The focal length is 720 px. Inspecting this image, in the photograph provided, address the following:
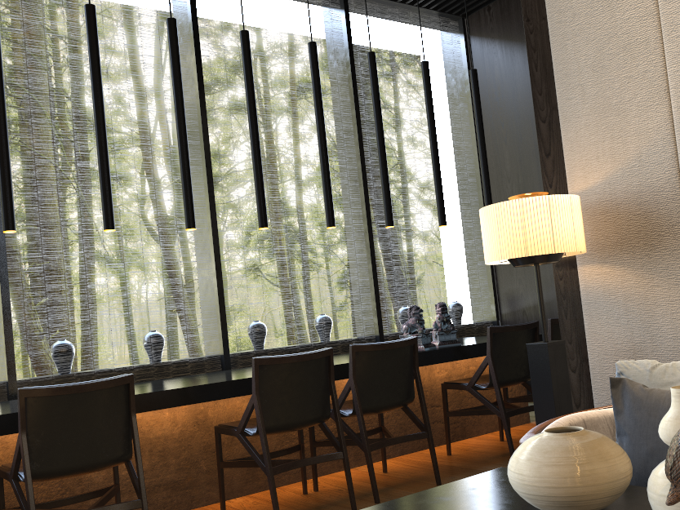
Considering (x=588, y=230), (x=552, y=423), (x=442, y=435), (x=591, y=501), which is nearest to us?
(x=591, y=501)

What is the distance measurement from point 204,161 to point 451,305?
279cm

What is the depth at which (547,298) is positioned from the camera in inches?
265

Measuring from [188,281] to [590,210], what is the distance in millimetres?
17239

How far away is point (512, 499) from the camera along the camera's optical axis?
1570 millimetres

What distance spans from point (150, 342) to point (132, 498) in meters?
1.67

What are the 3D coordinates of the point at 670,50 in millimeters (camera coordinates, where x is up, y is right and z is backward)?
(717, 1158, -2514)

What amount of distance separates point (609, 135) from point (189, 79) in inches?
152

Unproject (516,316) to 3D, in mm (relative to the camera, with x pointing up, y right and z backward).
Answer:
(-605, 1743, -7064)

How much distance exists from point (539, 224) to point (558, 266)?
1.51 ft

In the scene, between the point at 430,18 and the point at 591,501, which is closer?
the point at 591,501

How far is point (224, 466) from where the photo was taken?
376 centimetres

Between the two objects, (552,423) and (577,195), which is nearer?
(552,423)

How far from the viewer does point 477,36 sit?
24.2ft

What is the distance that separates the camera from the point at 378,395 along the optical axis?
391 centimetres

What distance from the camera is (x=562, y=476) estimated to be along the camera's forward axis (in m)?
1.32

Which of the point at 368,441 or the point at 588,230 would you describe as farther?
the point at 368,441

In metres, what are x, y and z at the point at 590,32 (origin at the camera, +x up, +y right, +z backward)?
(0.86, 0.97, -2.78)

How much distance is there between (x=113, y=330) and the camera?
516 centimetres

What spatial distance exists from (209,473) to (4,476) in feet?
4.04

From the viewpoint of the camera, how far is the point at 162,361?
5.44 m

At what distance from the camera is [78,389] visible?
9.72ft

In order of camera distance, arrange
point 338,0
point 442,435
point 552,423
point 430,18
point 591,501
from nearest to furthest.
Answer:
point 591,501 → point 552,423 → point 442,435 → point 338,0 → point 430,18
